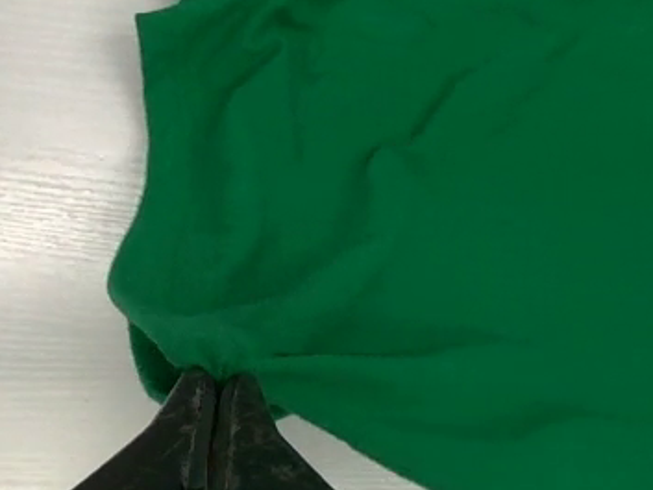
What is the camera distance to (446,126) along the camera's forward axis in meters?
0.334

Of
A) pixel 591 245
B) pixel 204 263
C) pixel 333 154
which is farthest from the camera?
pixel 591 245

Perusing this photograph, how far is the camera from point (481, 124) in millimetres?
340

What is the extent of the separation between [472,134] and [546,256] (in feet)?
0.214

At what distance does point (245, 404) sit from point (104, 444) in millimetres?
216

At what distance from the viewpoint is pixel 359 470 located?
0.329 meters

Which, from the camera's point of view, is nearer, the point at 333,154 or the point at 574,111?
the point at 333,154

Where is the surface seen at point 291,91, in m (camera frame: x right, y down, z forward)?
(-0.016, -0.065, 0.313)

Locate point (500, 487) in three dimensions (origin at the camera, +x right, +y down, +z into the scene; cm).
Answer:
(7.8, 11.0, 32.7)

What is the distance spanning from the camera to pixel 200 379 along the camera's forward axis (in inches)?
5.23

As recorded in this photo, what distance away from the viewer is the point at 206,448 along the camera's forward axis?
0.321 ft

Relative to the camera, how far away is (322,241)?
0.310m

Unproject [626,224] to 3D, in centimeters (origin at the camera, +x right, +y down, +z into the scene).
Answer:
(13.9, -0.9, 35.3)

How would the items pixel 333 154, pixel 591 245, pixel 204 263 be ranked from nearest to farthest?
1. pixel 204 263
2. pixel 333 154
3. pixel 591 245

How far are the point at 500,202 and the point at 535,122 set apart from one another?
0.133 ft

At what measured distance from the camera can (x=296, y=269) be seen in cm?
30.4

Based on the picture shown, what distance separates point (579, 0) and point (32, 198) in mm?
262

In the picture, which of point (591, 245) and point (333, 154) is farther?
point (591, 245)

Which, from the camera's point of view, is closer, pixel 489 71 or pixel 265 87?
pixel 265 87

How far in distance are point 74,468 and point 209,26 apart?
0.647ft

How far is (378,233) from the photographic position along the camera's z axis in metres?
0.318

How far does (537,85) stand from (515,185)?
4.7cm

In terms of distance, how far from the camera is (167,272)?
11.22 inches
